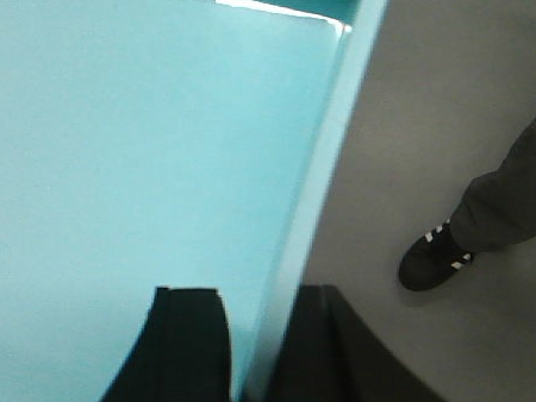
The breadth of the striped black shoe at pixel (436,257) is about 0.5 feet.
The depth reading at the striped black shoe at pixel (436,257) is 4.0 feet.
